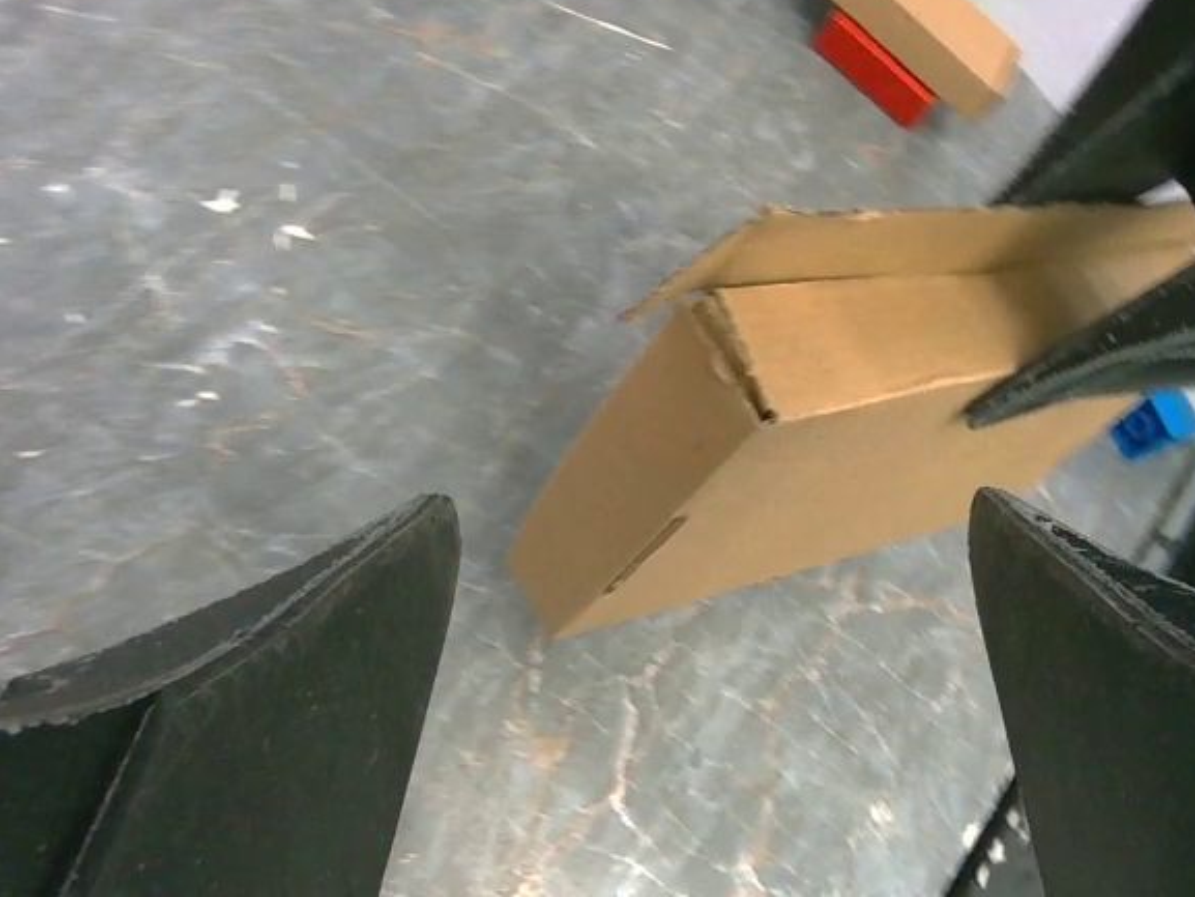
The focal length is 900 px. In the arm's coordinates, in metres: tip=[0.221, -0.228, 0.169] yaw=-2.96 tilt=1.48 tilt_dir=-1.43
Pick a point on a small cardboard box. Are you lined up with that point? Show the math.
Small cardboard box: pixel (777, 450)
Going straight down, the gripper lands at: (461, 729)
Offset right in the image ≈ 0.023 m
Offset up in the image ≈ 0.026 m
Image right, in the arm's axes = (cos(yaw), sin(yaw)) = (cos(-2.96), sin(-2.96)) = (-0.984, -0.181)
Image up, in the arm's axes = (-sin(yaw), cos(yaw)) = (0.181, -0.984)
Move = offset right × image right + offset up × image up = 0.023 × (-0.984, -0.181) + 0.026 × (0.181, -0.984) = (-0.018, -0.030) m
Goal = tip + move = (0.221, -0.228) + (-0.018, -0.030) = (0.203, -0.258) m
Length of the move = √((-0.018)² + (-0.030)²) = 0.035 m
Lined up (within 0.02 m)? 0.035 ≥ 0.02, so no
